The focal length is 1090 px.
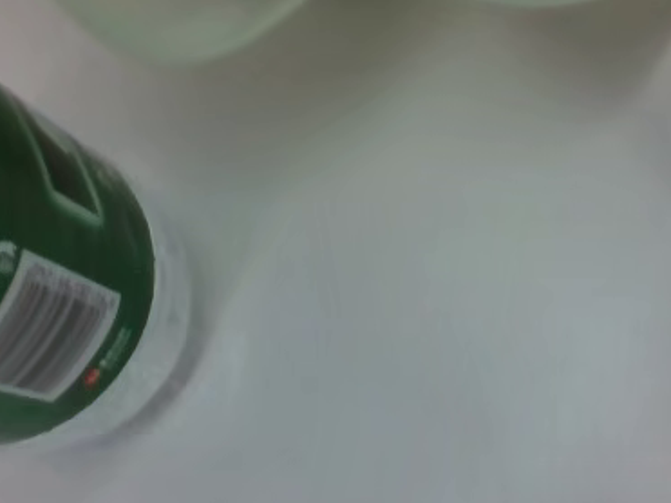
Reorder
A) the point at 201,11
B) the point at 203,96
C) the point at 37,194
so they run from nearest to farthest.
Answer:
the point at 37,194
the point at 201,11
the point at 203,96

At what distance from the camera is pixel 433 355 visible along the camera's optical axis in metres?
0.21

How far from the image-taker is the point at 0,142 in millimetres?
156

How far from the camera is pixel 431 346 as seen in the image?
0.21m

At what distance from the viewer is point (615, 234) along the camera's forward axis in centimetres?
21.0

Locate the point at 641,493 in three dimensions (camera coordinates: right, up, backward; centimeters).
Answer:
(5.6, -4.5, -19.7)

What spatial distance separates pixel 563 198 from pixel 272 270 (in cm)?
6.1

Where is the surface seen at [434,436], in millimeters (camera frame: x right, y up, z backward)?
(19, -36, -209)

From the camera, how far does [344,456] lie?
0.21 meters

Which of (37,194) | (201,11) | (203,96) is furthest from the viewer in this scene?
(203,96)

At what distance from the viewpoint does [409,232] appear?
22.0 centimetres

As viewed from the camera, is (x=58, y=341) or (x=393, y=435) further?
(x=393, y=435)

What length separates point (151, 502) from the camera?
219 mm

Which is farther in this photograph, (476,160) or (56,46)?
(56,46)

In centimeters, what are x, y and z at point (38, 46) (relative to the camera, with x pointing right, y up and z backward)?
(-6.5, 4.5, -25.2)

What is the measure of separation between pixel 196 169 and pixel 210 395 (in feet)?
0.16

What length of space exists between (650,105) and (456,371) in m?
0.07

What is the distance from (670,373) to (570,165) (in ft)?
0.15

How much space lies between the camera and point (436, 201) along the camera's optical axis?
8.69 inches

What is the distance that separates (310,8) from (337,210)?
0.150ft

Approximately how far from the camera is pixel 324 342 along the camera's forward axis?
21.9cm
